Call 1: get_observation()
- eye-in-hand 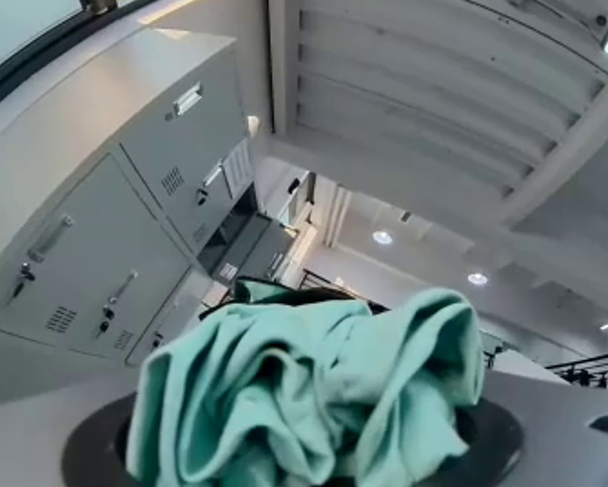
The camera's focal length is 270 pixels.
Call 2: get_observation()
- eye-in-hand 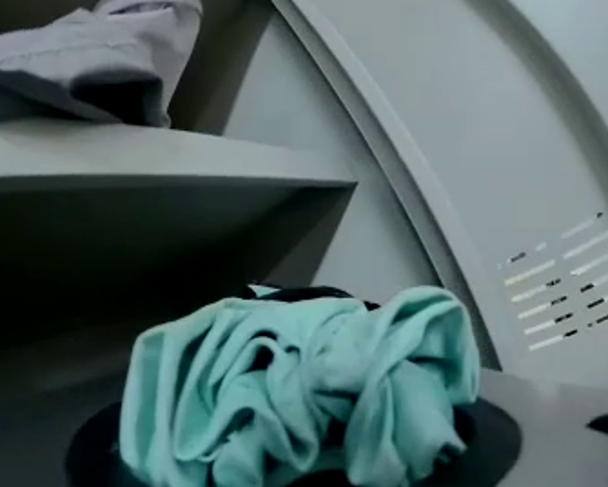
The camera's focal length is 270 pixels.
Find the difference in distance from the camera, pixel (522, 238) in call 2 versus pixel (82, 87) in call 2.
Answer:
About 0.08 m.
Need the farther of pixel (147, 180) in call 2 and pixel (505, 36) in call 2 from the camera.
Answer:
Pixel (505, 36) in call 2 sits farther back.
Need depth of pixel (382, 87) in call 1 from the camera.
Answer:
It's roughly 1.64 m from the lens.
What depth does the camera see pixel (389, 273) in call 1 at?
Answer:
6.59 m from the camera.
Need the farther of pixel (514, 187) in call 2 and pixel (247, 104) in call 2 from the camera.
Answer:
pixel (247, 104) in call 2
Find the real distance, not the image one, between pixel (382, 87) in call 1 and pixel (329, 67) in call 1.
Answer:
Estimated: 0.39 m.
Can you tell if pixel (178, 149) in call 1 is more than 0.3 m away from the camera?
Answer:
yes
